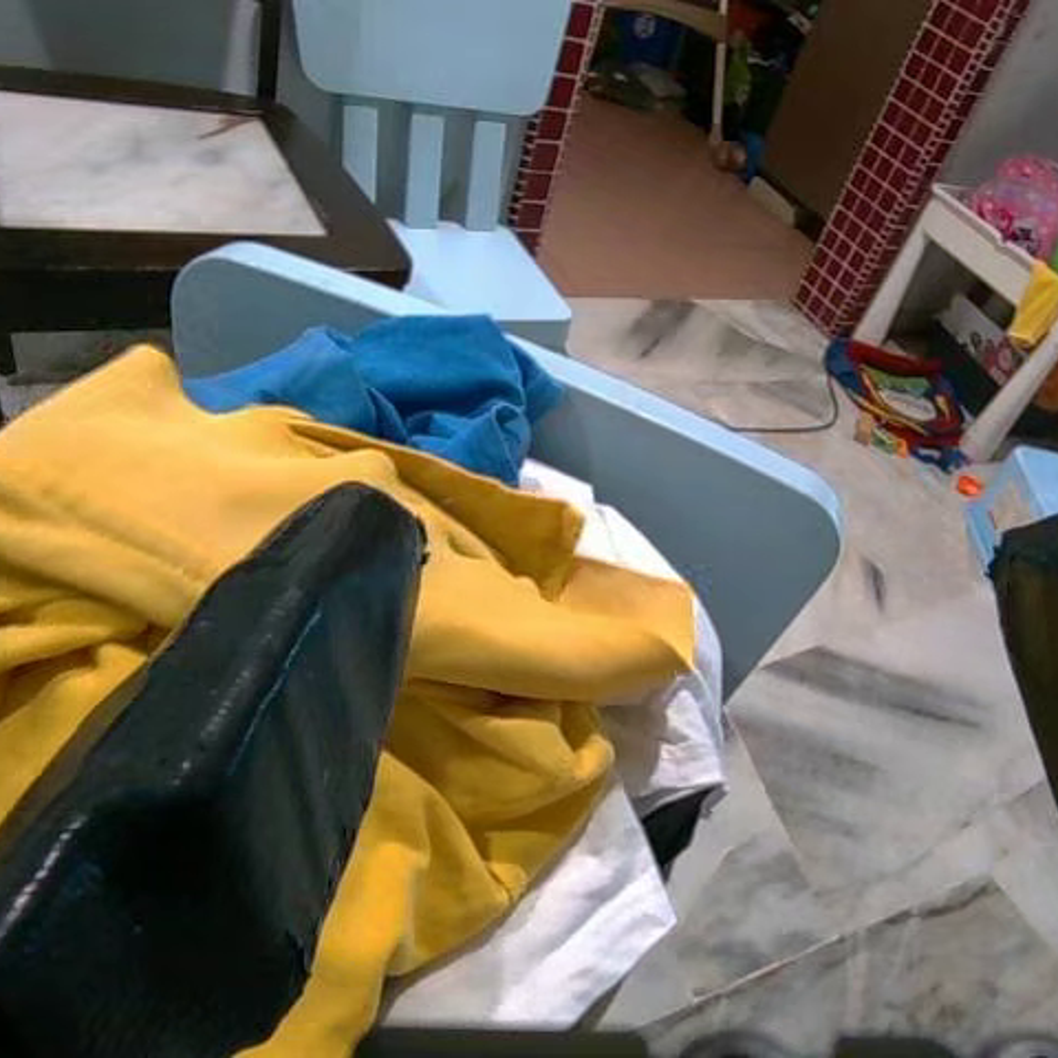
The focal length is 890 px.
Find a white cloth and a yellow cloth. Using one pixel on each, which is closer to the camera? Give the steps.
White cloth: at (600, 909), depth ≈ 27.5 cm
Yellow cloth: at (1045, 296), depth ≈ 166.9 cm
Comparison: 27.5 < 166.9
Answer: white cloth
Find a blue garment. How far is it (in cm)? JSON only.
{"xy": [444, 386], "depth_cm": 40.4}
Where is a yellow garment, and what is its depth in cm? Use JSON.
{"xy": [100, 512], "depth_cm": 21.1}
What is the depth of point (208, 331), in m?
0.46
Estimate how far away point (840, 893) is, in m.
1.03
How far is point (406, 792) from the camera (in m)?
0.23
